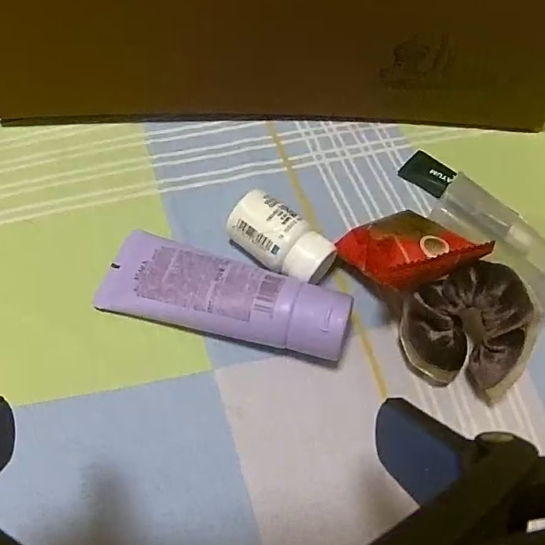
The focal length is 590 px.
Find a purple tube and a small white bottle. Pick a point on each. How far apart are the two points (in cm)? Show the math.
Purple tube: pixel (157, 279), depth ≈ 26.5 cm
Small white bottle: pixel (267, 229), depth ≈ 26.4 cm
Difference in the image plane ≈ 5.4 cm
Depth difference = 26.5 - 26.4 = 0.1 cm
Distance = √(difference in the image plane² + depth difference²) = √(5.4² + 0.1²) = 5.4 cm
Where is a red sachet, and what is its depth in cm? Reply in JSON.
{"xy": [404, 251], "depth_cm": 22.9}
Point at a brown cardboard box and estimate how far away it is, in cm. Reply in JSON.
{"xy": [475, 28], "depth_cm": 26.3}
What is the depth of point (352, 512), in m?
0.221
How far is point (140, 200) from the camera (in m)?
0.301
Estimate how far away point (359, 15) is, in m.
0.261
